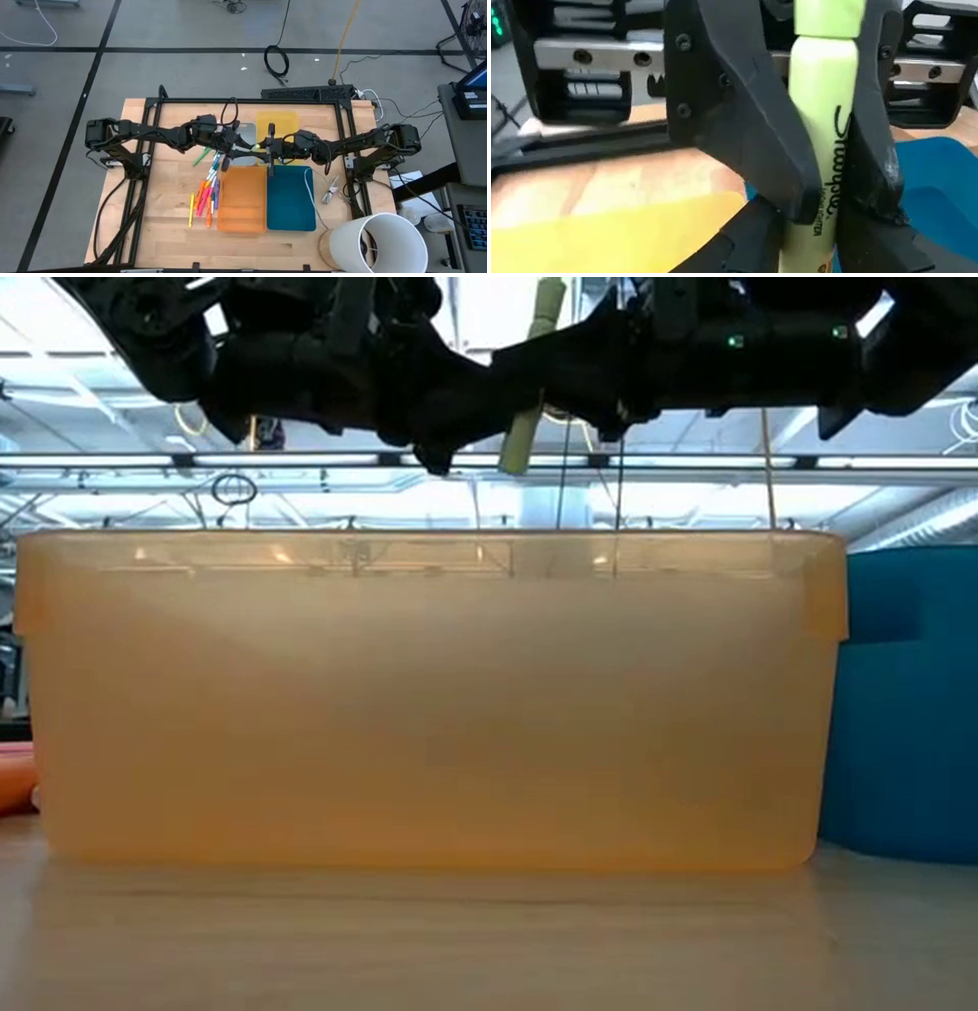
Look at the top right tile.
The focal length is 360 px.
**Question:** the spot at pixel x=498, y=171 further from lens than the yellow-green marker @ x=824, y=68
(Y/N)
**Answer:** Y

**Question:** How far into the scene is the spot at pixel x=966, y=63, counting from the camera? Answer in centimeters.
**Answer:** 14.6 centimeters

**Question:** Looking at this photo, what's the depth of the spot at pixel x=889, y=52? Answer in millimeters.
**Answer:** 126 millimeters

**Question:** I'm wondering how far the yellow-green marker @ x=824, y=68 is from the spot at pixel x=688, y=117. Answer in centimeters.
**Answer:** 6.5 centimeters

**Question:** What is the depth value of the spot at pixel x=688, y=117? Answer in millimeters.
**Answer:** 131 millimeters

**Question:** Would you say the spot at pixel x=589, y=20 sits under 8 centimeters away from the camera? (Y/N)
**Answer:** N

